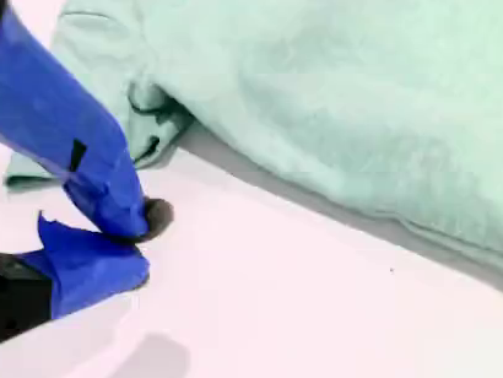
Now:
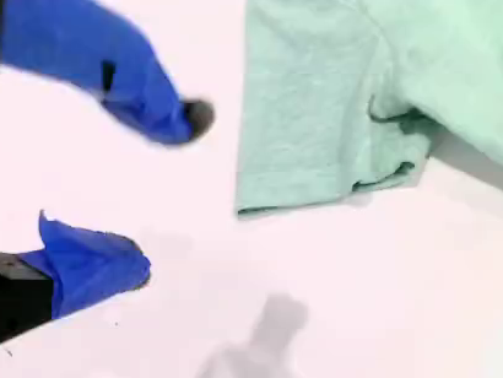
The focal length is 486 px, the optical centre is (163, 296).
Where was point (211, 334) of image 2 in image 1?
[8, 206]
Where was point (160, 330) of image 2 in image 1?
out of view
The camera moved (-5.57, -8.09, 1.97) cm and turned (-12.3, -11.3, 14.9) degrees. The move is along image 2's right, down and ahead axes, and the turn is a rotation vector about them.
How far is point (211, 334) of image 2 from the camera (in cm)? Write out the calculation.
Match in image 1: (8, 206)
Lens distortion: small
With the camera's turn undone = (8, 206) rotated by (12.3, 11.3, -14.9) degrees = (71, 132)
Parallax in y = 132 - 334 = -202 px
Pixels from centre = 132 - 296 = -164 px
Depth = (focal length · move down - pixels from centre · move ahead) / parallax = (486 · (-8.09) - (-164) · 1.97) / (-202) = (-3931.74 - (-323.08)) / (-202) = -3608.66 / (-202) = 17.9 cm
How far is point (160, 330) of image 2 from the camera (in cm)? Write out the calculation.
Match in image 1: out of view, so can't triangulate
Estimated depth ≈ 19.4 cm
